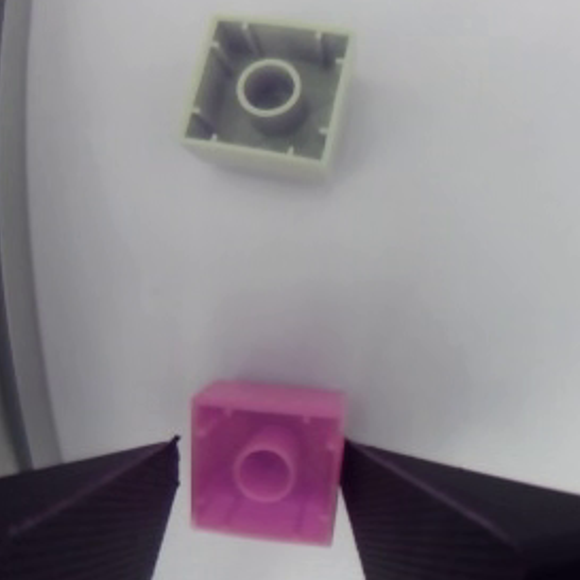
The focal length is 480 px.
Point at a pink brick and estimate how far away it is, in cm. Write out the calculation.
Pixel: (268, 462)
Endpoints: (191, 454), (341, 469)
Size in pixels = √((341 − 191)² + (469 − 454)²) = 151 px
True size ≈ 3.7 cm
Depth = focal length × true size ÷ size in pixels = 480 × 3.7 ÷ 151 = 11.8 cm
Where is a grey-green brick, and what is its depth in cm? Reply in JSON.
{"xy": [268, 92], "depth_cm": 9.7}
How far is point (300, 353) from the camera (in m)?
0.117
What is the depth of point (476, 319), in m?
0.109
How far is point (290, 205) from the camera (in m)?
0.114
